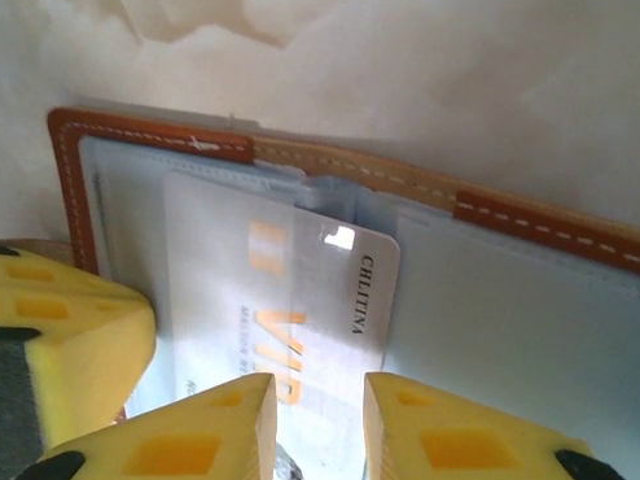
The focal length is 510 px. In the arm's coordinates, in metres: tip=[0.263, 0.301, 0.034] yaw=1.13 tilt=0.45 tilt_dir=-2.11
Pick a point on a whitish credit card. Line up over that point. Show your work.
Whitish credit card: at (292, 302)
Spot straight below the gripper: (356, 341)
Gap right in the picture ≈ -0.015 m
Gap up in the picture ≈ 0.006 m
Picture right, in the arm's axes = (cos(yaw), sin(yaw)) = (cos(1.13), sin(1.13)) = (0.427, 0.904)
Picture up, in the arm's axes = (-sin(yaw), cos(yaw)) = (-0.904, 0.427)
Move = gap right × picture right + gap up × picture up = -0.015 × (0.427, 0.904) + 0.006 × (-0.904, 0.427) = (-0.012, -0.011) m
Target = tip + move = (0.263, 0.301) + (-0.012, -0.011) = (0.251, 0.290) m
Length of the move = √((-0.012)² + (-0.011)²) = 0.016 m
Lined up already (within 0.02 m)? 0.016 < 0.02, so yes
